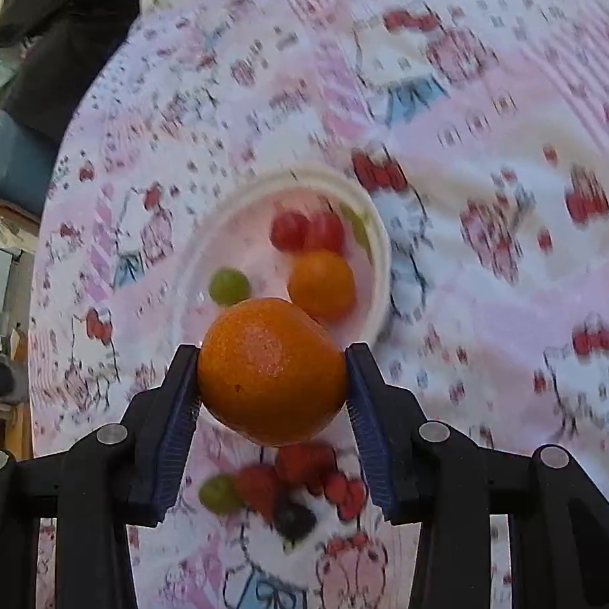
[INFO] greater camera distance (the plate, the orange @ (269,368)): the plate
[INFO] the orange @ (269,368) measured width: 0.041 meters
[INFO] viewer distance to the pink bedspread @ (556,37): 0.205 meters
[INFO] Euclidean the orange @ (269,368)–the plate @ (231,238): 0.262 meters
